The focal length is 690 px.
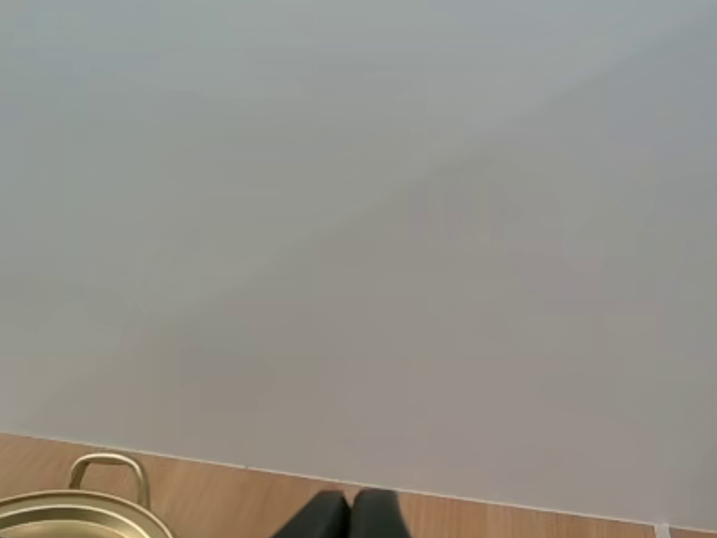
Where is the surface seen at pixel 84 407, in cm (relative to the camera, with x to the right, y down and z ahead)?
(-22.7, 11.7, 59.4)

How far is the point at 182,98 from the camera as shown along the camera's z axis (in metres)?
0.445

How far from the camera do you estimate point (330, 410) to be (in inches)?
21.25

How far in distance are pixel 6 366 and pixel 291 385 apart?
0.241 m

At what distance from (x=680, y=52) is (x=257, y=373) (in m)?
0.362

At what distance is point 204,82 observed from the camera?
1.434 feet

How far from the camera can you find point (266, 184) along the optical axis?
460 millimetres

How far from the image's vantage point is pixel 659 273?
42.8 cm

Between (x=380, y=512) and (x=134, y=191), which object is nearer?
(x=380, y=512)

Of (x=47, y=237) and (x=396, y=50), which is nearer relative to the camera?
(x=396, y=50)

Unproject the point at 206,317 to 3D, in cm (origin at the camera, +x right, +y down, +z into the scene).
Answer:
(-11.1, 3.7, 52.3)

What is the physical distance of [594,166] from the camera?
16.00 inches

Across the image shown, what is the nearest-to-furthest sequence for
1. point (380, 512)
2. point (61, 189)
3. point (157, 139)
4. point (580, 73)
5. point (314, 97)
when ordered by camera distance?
point (380, 512), point (580, 73), point (314, 97), point (157, 139), point (61, 189)

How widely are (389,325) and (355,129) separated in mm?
140

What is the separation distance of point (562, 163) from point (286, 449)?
0.323 m

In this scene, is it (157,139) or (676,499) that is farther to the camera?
(676,499)

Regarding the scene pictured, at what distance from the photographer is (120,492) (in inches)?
22.12

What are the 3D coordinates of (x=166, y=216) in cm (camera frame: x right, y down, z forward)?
(-12.8, -3.4, 48.8)

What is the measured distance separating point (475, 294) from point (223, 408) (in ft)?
0.760

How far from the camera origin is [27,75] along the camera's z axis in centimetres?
46.1

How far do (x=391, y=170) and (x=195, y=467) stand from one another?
12.52 inches

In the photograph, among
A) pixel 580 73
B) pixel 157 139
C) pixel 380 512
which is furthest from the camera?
pixel 157 139

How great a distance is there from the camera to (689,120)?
0.382m
